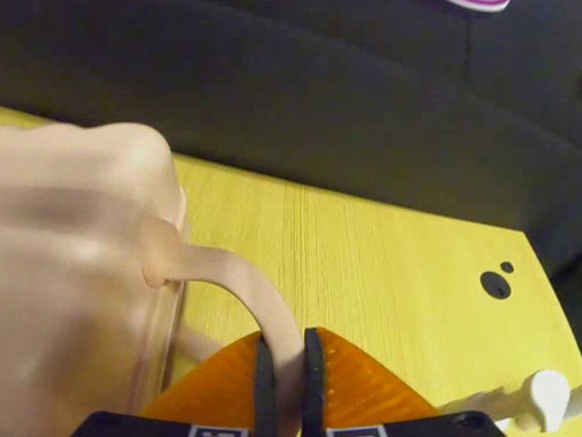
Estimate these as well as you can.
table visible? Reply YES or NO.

YES

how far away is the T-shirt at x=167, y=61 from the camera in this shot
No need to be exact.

I can't find the T-shirt in this picture.

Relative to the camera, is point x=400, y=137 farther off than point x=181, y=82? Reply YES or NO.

YES

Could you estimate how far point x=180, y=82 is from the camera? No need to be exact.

Roughly 34 centimeters from the viewpoint.

